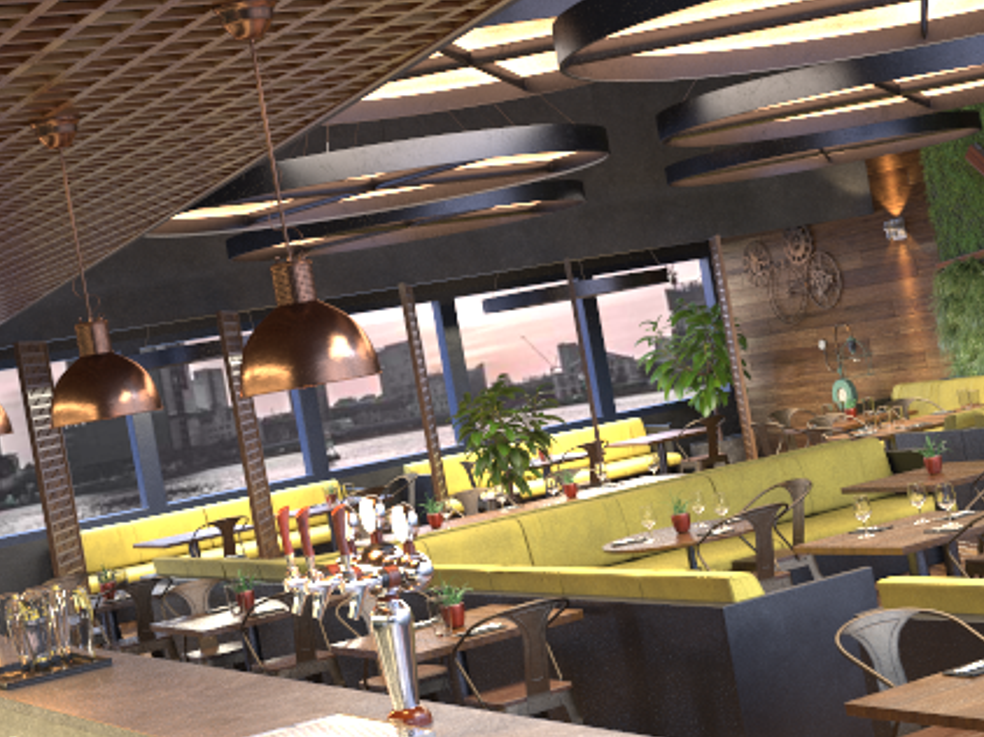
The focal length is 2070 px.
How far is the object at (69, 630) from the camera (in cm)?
534.6
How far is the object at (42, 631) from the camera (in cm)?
542.2
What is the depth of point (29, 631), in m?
5.247
